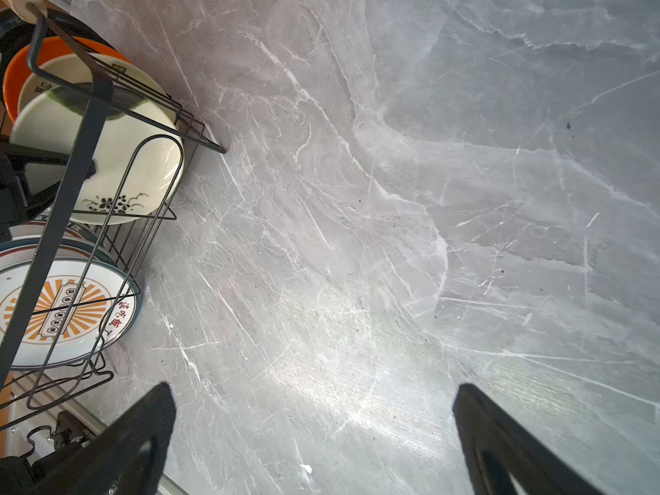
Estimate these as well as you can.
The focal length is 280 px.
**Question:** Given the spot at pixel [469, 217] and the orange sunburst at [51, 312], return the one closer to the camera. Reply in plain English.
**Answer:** The spot at pixel [469, 217] and the orange sunburst at [51, 312] differ in depth, and the closer of them is the spot at pixel [469, 217].

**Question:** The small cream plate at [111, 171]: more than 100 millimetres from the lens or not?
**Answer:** Yes.

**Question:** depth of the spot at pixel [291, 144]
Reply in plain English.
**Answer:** From where the picture was taken, the spot at pixel [291, 144] is about 315 millimetres away.

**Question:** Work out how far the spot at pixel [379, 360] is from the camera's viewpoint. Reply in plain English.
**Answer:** The depth of the spot at pixel [379, 360] is 276 millimetres.

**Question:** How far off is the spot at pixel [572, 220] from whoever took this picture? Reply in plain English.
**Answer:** The spot at pixel [572, 220] is at a depth of 220 millimetres.

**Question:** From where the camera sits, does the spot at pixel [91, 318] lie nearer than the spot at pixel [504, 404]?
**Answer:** No.

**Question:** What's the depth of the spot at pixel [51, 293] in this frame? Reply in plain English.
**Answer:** Seen from the camera, the spot at pixel [51, 293] lies at a depth of 338 millimetres.

